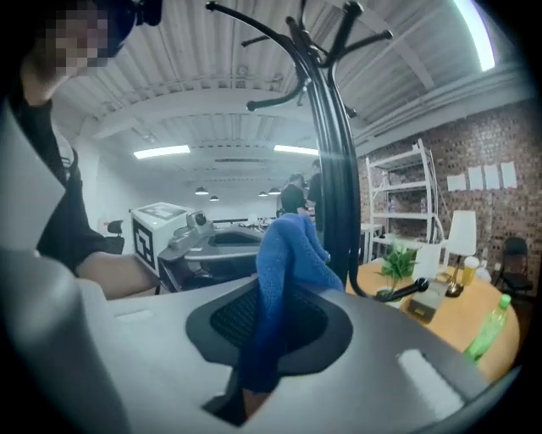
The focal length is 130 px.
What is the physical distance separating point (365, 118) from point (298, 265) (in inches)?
131.81

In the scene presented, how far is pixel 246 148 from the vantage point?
338.5 centimetres

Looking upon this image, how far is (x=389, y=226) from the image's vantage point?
2.075 metres

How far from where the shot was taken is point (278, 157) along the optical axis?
3.632 metres

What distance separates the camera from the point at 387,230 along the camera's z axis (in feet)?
6.885

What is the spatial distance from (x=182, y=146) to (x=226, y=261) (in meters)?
2.768

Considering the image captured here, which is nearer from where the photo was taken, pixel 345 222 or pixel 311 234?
pixel 311 234

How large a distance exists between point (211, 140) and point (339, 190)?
3.621m

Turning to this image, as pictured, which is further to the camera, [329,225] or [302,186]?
[302,186]

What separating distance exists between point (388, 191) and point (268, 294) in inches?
119.62

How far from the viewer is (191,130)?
7.326 feet

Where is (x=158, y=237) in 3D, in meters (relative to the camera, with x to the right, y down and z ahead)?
(-0.134, 0.026, 0.117)

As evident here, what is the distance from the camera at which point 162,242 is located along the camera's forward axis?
0.123 metres

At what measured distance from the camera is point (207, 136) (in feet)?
8.482

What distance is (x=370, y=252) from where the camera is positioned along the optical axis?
1.968m

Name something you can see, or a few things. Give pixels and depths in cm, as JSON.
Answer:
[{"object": "bunched blue cloth", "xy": [288, 255], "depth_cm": 9.4}]

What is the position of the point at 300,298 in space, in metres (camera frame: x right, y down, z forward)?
(0.018, 0.057, 0.077)
